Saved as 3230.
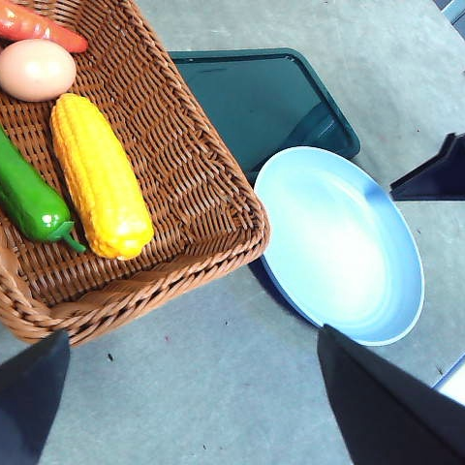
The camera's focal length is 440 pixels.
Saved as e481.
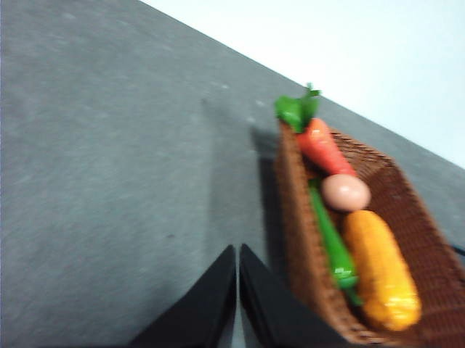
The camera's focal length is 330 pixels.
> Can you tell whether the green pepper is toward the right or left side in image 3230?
left
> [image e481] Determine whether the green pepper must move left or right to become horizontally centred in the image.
left
